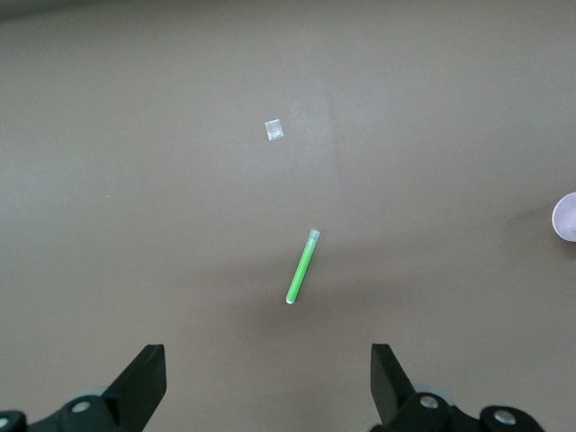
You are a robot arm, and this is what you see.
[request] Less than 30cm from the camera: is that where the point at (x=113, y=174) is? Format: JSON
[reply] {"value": false}
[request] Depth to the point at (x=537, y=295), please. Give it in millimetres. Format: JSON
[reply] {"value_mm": 564}
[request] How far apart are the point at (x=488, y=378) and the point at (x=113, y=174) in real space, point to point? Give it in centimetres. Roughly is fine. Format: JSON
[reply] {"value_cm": 71}
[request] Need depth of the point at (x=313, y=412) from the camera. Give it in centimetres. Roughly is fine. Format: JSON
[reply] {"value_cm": 61}
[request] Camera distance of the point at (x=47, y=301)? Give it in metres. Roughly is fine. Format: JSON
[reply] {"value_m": 0.61}
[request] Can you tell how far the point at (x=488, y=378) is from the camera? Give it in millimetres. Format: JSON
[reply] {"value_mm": 587}
